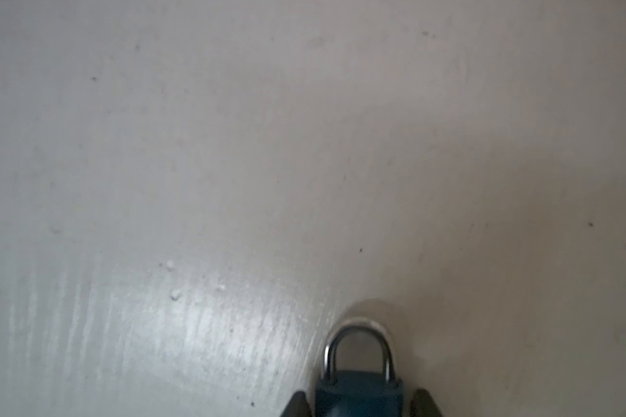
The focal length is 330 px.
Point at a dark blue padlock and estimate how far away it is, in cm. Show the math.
Pixel: (358, 399)
Endpoints: (315, 394), (403, 401)
Size in pixels = sqrt((403 - 315)^2 + (401 - 394)^2) = 88 px
True size ≈ 2.4 cm
Distance from the camera = focal length * true size / size in pixels = 330 * 2.4 / 88 = 9.0 cm
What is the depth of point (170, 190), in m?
0.09
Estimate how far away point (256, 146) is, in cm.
8.8
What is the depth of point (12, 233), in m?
0.10
